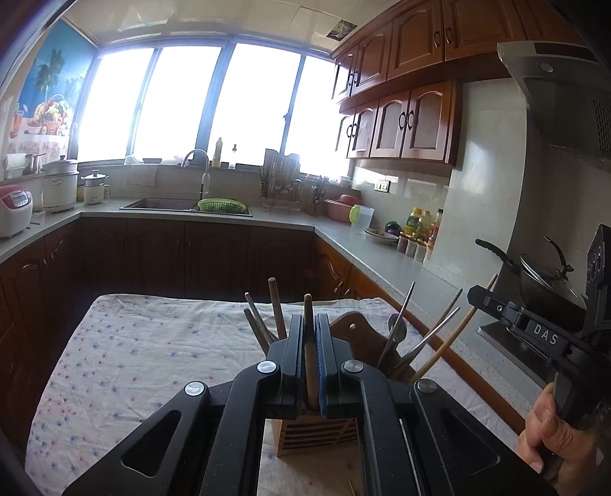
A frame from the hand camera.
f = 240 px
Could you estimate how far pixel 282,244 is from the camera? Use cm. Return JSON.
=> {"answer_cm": 130.7}
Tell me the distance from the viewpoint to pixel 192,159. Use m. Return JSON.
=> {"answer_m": 1.458}
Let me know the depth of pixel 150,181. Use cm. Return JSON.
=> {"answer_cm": 135.4}
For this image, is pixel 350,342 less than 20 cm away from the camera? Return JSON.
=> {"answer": false}
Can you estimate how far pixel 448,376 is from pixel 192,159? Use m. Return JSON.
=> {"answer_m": 1.858}
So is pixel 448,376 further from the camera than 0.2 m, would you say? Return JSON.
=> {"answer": true}
